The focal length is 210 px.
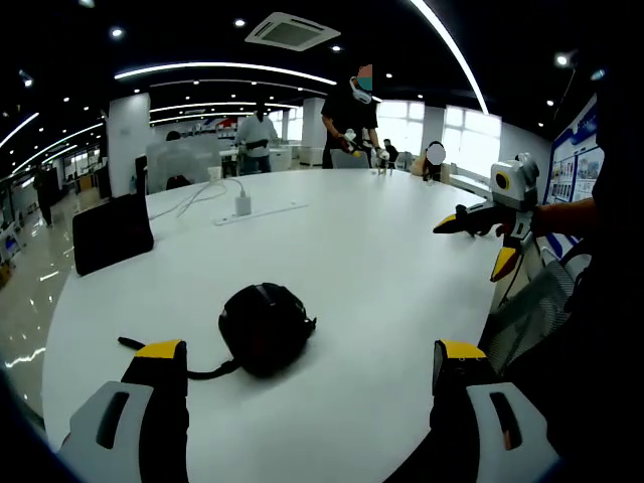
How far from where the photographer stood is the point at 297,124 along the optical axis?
5.79 meters

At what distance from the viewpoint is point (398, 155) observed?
438.1cm

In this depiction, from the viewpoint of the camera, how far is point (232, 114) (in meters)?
5.26

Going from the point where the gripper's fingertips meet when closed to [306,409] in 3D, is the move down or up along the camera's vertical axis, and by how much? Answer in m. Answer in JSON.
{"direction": "down", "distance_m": 0.107}

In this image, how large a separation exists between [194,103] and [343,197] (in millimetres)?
6471

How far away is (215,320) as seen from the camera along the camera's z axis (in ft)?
0.85

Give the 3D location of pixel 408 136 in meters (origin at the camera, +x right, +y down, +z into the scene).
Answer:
(2.617, -3.122, 5.054)

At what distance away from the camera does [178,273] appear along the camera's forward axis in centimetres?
33.6

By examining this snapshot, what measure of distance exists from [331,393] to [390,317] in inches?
5.77

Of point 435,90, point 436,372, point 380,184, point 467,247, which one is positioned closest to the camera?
point 436,372

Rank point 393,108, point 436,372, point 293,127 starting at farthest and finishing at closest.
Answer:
point 293,127
point 393,108
point 436,372

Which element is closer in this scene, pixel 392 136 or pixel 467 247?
pixel 467 247

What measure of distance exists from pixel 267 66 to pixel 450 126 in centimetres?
463.5

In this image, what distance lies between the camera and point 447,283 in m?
0.36

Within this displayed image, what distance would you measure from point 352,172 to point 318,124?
5217mm

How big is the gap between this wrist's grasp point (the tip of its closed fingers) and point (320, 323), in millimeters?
165

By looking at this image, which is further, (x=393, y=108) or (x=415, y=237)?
(x=393, y=108)

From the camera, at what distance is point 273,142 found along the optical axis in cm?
316.6

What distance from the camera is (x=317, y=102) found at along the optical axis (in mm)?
5391

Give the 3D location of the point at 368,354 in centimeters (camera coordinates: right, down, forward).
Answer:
(6.5, 13.3, 23.1)

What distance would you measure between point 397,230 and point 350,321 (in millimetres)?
374

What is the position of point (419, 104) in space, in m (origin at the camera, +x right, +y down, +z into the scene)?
(2.880, -3.966, 4.439)

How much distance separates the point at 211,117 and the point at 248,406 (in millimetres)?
7155

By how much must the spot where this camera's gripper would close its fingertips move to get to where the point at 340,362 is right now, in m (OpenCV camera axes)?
(0.025, 0.078, 0.107)

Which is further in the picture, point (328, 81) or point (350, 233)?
point (328, 81)

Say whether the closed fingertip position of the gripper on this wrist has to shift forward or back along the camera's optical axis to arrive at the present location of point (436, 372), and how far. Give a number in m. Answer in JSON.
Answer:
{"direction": "back", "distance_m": 0.035}

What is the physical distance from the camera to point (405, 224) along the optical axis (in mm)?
622
